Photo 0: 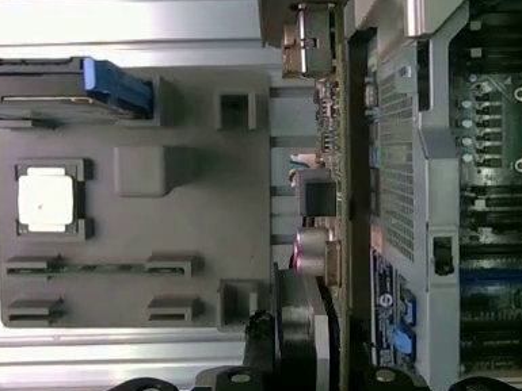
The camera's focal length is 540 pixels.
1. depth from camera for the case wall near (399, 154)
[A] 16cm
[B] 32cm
[B]
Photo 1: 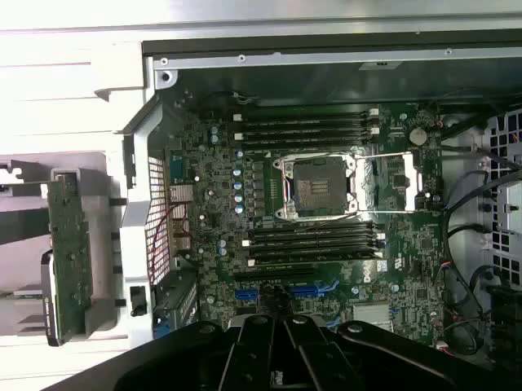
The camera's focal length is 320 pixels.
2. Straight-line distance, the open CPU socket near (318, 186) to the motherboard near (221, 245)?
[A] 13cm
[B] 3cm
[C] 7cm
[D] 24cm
[A]
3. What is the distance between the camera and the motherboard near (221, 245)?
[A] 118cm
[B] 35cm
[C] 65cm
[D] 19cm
[B]
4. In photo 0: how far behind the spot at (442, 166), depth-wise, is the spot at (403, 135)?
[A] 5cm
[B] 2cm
[A]
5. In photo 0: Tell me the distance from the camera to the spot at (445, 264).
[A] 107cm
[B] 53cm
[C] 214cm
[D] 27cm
[D]
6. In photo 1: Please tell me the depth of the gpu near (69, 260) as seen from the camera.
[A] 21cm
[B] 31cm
[B]
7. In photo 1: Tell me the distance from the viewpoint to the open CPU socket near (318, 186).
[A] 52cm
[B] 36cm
[B]
